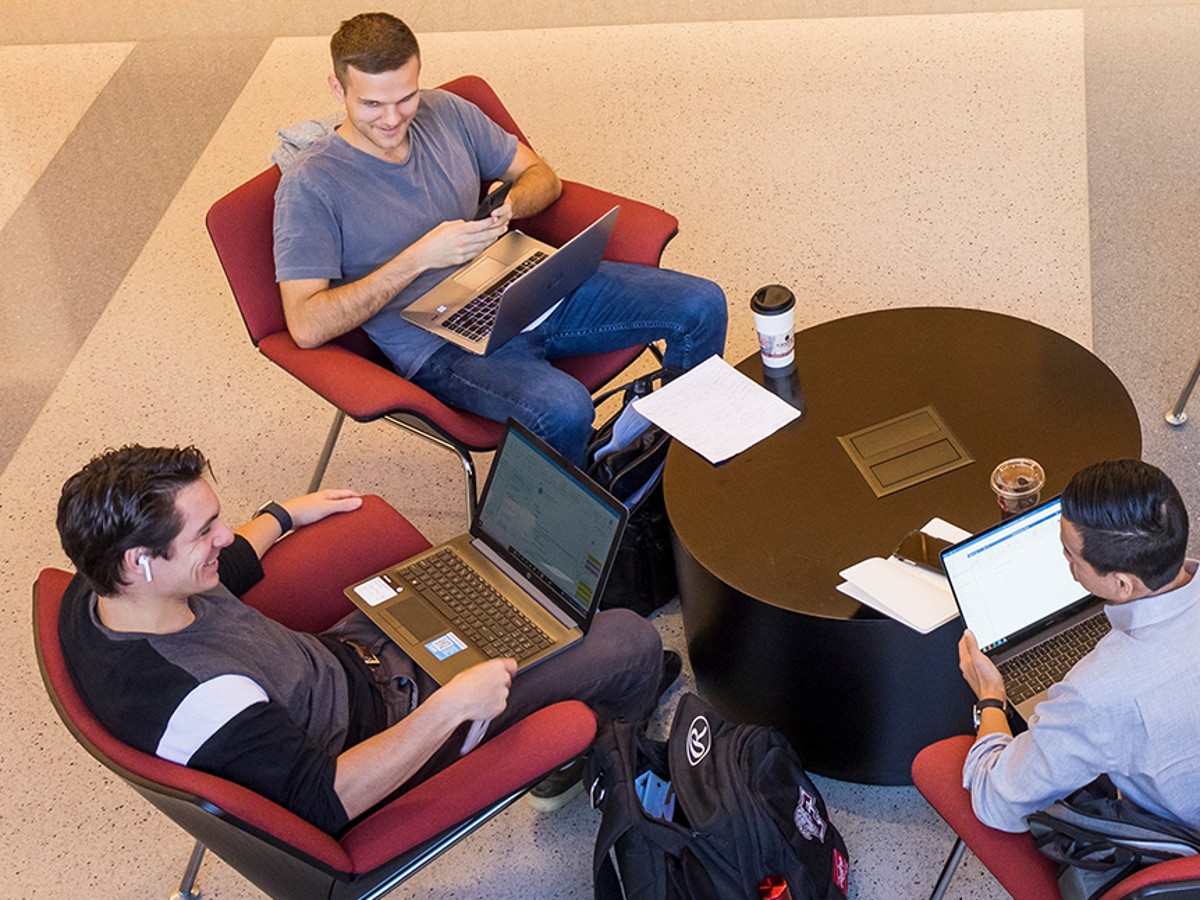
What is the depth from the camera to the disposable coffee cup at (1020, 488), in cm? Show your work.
Opposite edges: (1009, 459), (1027, 511)
Actual size parallel to the image plane ≈ 10.4 cm
Size in the image = √((1027 − 1009)² + (511 − 459)²) = 55 px
Focal length ≈ 1290 px
Distance from the camera = focal length × actual size ÷ size in the image = 1290 × 10.4 ÷ 55 = 243.9 cm
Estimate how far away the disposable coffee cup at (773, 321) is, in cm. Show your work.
Opposite edges: (773, 283), (773, 369)
Actual size parallel to the image plane ≈ 18.1 cm
Size in the image = 369 − 283 = 86 px
Distance from the camera = focal length × actual size ÷ size in the image = 1290 × 18.1 ÷ 86 = 271.5 cm
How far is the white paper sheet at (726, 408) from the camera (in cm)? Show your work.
Opposite edges: (632, 405), (799, 415)
Actual size parallel to the image plane ≈ 35.5 cm
Size in the image = √((799 − 632)² + (415 − 405)²) = 167 px
Distance from the camera = focal length × actual size ÷ size in the image = 1290 × 35.5 ÷ 167 = 274.2 cm
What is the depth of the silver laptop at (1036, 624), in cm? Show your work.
Opposite edges: (950, 546), (1028, 721)
Actual size parallel to the image plane ≈ 32.6 cm
Size in the image = √((1028 − 950)² + (721 − 546)²) = 192 px
Distance from the camera = focal length × actual size ÷ size in the image = 1290 × 32.6 ÷ 192 = 219.0 cm
